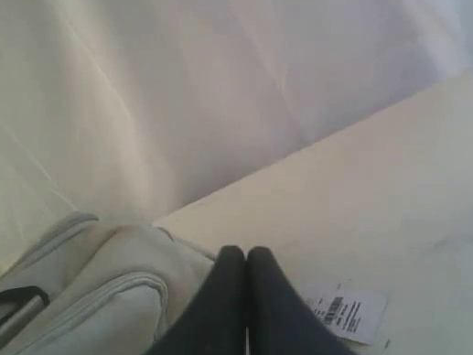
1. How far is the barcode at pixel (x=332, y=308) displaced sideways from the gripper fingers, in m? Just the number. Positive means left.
-0.083
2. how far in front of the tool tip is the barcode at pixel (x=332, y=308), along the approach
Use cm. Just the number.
23.2
